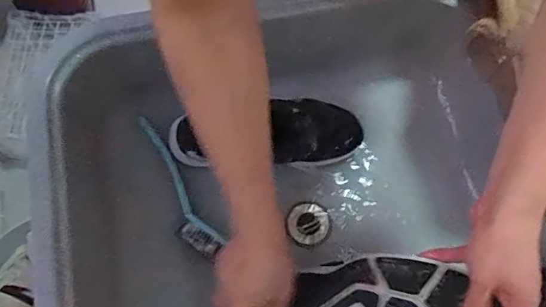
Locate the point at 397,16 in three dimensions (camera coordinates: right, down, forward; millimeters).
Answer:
(178, -196, 630)

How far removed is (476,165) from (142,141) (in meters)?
0.45

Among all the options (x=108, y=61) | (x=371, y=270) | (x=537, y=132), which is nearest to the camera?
(x=537, y=132)

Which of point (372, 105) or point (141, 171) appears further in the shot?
point (372, 105)

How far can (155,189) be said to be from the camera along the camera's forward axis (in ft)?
1.90

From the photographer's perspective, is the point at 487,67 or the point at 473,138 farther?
the point at 473,138

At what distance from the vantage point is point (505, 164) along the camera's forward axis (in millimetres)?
361

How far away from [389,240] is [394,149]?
0.13 m

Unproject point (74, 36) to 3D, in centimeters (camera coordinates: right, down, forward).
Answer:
(-54.6, -32.2, 121.5)

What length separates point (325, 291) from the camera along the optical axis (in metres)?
0.48

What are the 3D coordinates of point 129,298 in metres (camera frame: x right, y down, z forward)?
(-0.173, 0.175, 0.532)

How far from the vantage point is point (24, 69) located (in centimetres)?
114.8

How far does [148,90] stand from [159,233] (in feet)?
0.61

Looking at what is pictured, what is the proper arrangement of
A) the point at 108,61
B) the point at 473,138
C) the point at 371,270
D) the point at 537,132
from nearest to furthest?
the point at 537,132 → the point at 371,270 → the point at 108,61 → the point at 473,138

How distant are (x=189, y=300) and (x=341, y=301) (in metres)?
0.20

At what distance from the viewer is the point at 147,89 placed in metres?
0.57

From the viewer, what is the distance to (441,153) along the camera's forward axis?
0.63m

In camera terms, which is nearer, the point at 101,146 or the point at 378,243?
the point at 101,146

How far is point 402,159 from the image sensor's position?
639 millimetres

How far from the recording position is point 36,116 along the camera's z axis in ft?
3.80

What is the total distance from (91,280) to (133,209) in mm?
95

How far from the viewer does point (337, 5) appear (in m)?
0.55

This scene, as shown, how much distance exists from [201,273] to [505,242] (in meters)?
0.37
